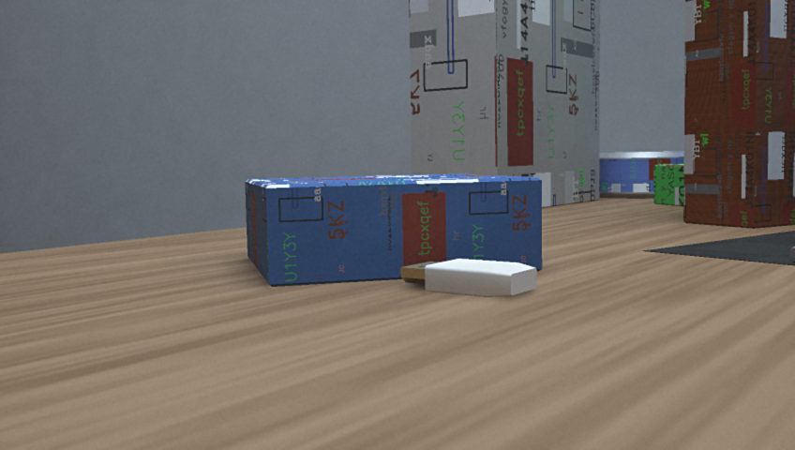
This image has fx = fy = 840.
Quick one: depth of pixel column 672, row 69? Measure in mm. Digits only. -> 2946
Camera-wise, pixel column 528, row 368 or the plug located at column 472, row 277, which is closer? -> pixel column 528, row 368
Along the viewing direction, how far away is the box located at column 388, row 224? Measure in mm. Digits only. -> 242
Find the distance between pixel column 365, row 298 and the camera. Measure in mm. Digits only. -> 214
